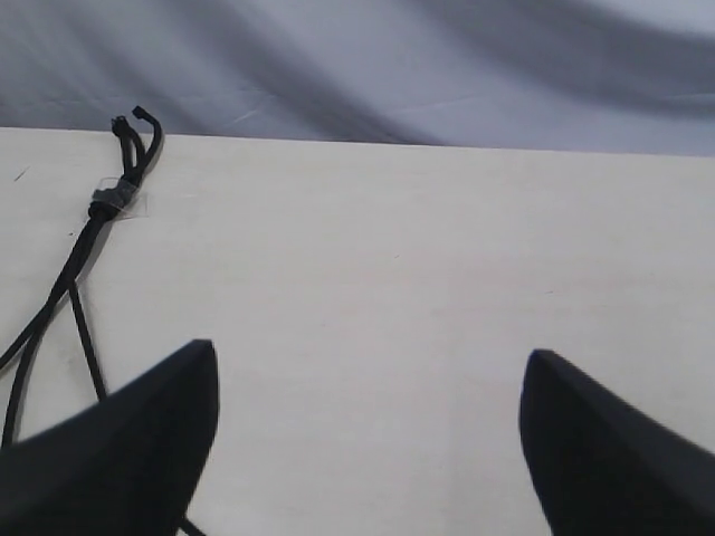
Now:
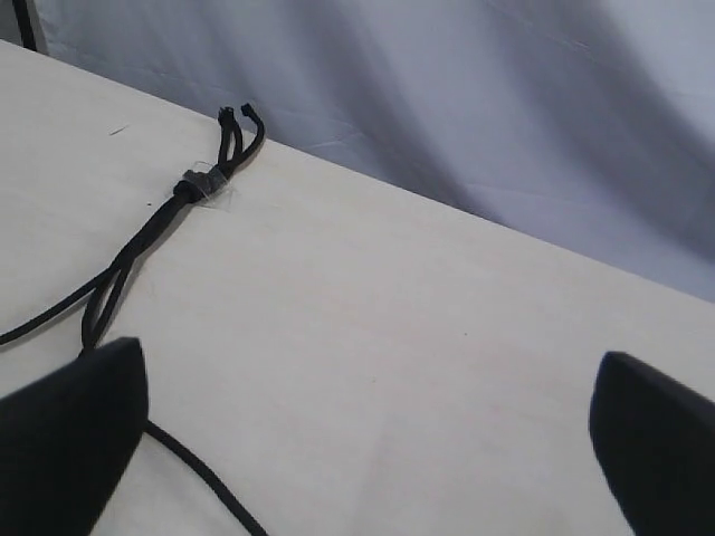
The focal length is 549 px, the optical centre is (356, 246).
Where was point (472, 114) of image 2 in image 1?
[367, 43]
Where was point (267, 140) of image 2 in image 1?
[167, 136]
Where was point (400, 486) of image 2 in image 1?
[366, 406]
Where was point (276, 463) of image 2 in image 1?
[250, 424]
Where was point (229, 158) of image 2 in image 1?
[134, 165]
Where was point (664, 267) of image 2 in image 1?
[592, 129]
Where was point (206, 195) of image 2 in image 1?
[120, 209]
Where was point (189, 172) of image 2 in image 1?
[97, 192]
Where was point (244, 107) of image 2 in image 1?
[135, 111]
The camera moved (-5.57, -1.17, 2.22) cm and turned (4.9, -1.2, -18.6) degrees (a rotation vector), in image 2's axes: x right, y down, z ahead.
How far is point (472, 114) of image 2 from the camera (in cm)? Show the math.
Same point in image 1: (367, 43)
Lens distortion: small
Without the rotation = (367, 43) rotated by (-4.9, 1.2, 18.6) degrees = (433, 109)
Disparity in x = 433 − 472 = -39 px
Pixels from centre = 433 − 356 = 77 px
Depth = (focal length × move right − pixels from centre × move ahead) ÷ disparity = (549 × (-5.57) − 77 × 2.22) ÷ (-39) = (-3057.93 − 170.94) ÷ (-39) = -3228.87 ÷ (-39) = 82.8 cm
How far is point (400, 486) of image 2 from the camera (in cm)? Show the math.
Same point in image 1: (366, 406)
Lens distortion: small
Without the rotation = (366, 406) rotated by (-4.9, 1.2, 18.6) degrees = (317, 454)
Disparity in x = 317 − 400 = -83 px
Pixels from centre = 317 − 356 = -39 px
Depth = (focal length × move right − pixels from centre × move ahead) ÷ disparity = (549 × (-5.57) − (-39) × 2.22) ÷ (-83) = (-3057.93 − (-86.58)) ÷ (-83) = -2971.35 ÷ (-83) = 35.8 cm
